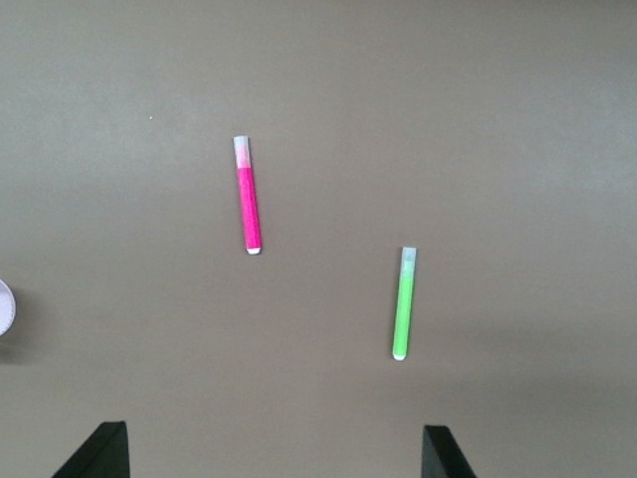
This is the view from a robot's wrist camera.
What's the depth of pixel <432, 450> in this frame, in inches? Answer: 5.3 in
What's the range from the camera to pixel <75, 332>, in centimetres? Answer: 59.0 cm
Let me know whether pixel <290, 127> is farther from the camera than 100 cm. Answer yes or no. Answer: no
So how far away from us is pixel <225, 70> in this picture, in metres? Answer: 0.562 m
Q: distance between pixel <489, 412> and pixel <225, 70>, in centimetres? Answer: 50.3 cm
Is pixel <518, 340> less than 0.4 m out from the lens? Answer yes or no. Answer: no
